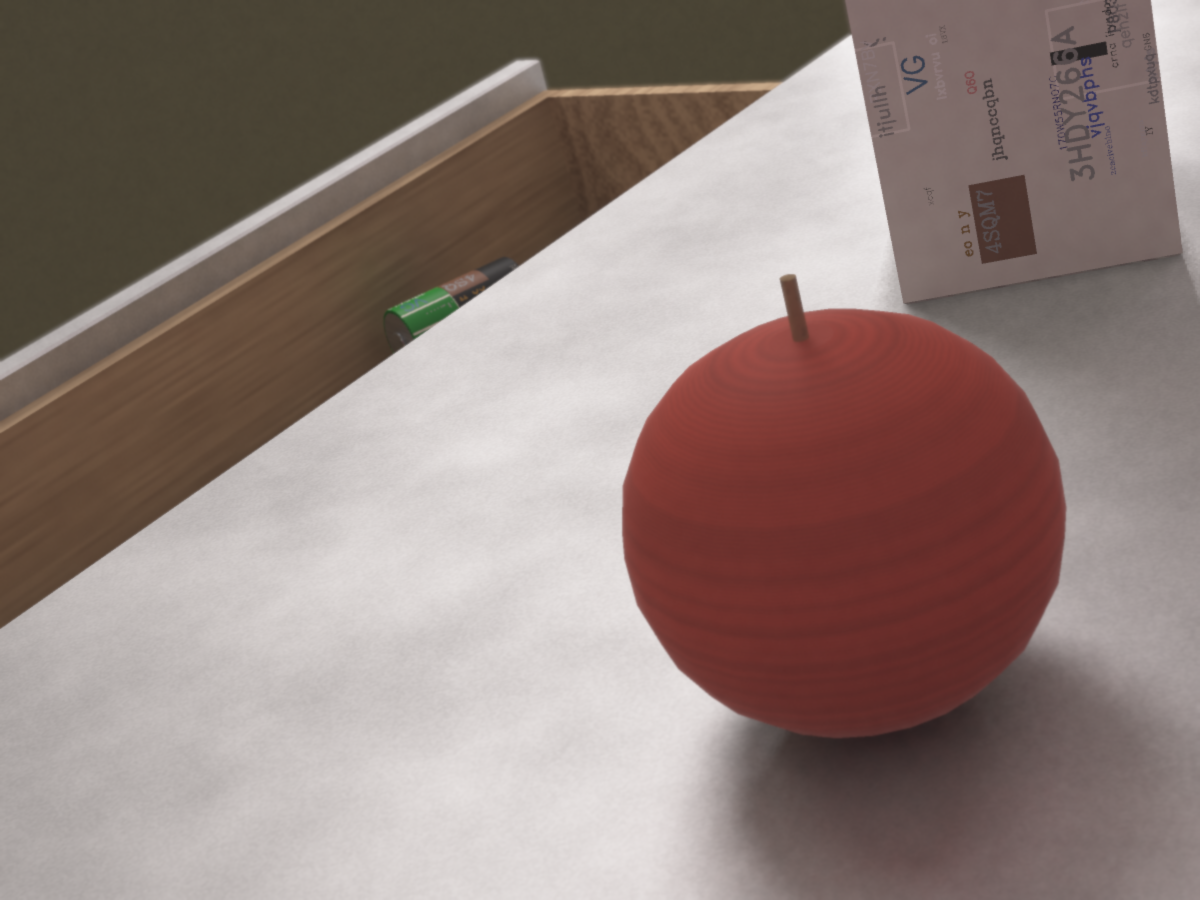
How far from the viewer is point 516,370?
0.488m

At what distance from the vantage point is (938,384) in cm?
29.2

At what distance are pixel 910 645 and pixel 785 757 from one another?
0.135ft

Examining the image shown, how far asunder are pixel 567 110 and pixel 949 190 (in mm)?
363

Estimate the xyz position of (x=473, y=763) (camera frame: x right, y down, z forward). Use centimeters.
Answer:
(-2.1, 5.3, 33.9)

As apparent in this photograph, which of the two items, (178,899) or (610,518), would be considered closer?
(178,899)

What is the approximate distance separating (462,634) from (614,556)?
0.114 ft

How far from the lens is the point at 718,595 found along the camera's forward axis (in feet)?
0.955

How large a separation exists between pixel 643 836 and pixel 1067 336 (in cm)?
17.5

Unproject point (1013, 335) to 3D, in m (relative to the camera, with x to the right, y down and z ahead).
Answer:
(0.090, -0.025, 0.437)

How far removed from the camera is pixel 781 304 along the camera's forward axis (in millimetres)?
485

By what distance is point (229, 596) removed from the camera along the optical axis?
417 mm

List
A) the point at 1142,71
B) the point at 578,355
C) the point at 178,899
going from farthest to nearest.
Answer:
the point at 578,355, the point at 1142,71, the point at 178,899

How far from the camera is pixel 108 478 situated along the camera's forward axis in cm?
64.3

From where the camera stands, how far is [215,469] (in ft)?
2.223

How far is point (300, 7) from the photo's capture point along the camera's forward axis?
339.0 cm

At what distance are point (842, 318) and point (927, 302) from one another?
0.530 ft

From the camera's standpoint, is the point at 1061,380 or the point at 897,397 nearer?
the point at 897,397

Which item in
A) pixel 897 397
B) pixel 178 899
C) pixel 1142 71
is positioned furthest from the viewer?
pixel 1142 71

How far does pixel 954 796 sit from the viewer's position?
0.300 metres

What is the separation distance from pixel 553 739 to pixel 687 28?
3.302 metres

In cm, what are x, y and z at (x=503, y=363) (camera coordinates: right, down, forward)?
(-2.4, -2.1, 49.4)

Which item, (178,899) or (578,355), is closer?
(178,899)
